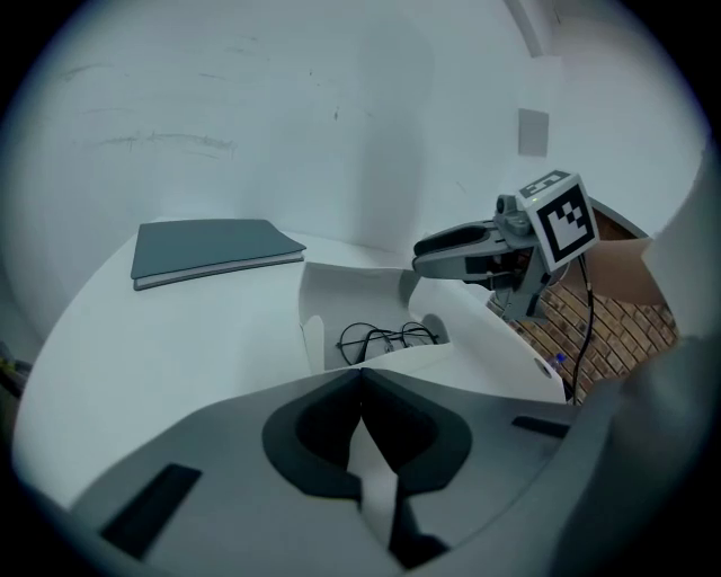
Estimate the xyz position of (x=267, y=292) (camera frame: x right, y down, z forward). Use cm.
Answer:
(-10.3, 0.6, 17.5)

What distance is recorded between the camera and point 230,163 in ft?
0.708

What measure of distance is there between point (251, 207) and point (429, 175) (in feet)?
1.537

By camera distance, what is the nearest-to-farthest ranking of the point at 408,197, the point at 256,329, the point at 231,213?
the point at 256,329 < the point at 231,213 < the point at 408,197

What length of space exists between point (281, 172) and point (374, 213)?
9.48 inches

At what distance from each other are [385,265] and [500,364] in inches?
12.22

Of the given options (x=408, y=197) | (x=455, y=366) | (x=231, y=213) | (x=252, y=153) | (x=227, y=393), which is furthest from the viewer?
(x=408, y=197)

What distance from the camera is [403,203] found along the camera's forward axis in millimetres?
443

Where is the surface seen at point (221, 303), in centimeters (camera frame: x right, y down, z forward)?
(-13.2, 1.5, 13.4)

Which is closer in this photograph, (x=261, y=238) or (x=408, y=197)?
(x=261, y=238)

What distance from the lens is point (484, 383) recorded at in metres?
0.179

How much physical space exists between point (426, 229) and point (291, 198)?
435 mm

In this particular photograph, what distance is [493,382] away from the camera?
0.612ft

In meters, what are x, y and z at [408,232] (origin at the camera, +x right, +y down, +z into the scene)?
(0.150, -0.174, 0.515)

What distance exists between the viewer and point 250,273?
18.6 cm

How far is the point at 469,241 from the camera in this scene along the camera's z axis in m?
0.202

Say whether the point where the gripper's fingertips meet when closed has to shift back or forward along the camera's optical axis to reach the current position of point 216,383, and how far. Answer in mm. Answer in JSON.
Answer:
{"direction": "back", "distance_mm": 26}

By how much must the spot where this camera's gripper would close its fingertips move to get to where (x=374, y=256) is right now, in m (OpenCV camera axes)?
(0.027, -0.133, 0.318)

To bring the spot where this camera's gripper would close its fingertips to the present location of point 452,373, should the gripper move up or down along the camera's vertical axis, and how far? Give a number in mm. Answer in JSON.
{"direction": "down", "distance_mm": 50}

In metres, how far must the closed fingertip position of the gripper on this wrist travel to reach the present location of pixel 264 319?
0.107

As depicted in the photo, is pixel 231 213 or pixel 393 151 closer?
pixel 231 213

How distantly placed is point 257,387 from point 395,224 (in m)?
0.486

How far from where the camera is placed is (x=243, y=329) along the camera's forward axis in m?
0.127

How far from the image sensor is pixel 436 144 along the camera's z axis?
0.371 meters

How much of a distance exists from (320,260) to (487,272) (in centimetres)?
24.2

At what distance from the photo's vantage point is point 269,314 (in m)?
0.152

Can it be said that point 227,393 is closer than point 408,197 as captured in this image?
Yes
